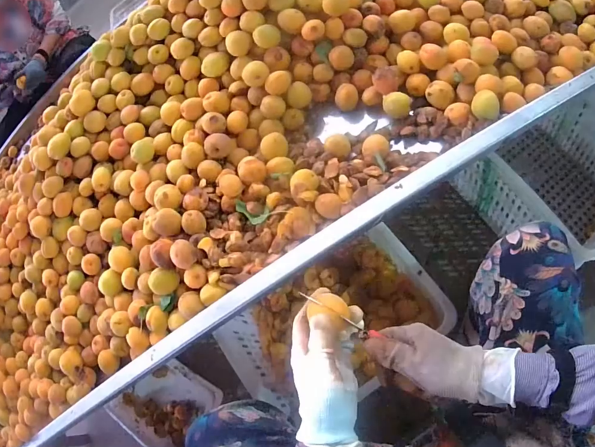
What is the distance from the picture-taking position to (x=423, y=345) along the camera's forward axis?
0.996 feet

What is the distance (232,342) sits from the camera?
0.654 meters

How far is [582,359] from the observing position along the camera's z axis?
24.7 centimetres

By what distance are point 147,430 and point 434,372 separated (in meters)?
0.899

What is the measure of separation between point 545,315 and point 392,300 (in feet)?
1.080

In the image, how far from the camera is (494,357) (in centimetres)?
28.5

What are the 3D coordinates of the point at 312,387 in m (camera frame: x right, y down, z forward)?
(0.012, 0.153, 0.322)

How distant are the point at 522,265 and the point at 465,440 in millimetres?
210

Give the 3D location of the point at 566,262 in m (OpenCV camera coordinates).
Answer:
(0.300, 0.034, 0.331)

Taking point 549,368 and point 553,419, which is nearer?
point 549,368

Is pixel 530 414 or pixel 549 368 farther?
pixel 530 414

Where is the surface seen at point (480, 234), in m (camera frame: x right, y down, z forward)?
(0.436, 0.017, 0.804)

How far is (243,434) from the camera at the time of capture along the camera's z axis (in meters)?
0.392

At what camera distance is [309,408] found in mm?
316

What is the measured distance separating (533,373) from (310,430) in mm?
218

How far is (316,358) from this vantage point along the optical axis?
1.070 ft

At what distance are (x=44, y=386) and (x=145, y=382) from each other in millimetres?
459

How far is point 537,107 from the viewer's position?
0.410m

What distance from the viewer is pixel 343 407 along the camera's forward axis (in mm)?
318

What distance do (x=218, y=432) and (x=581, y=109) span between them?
3.167 feet
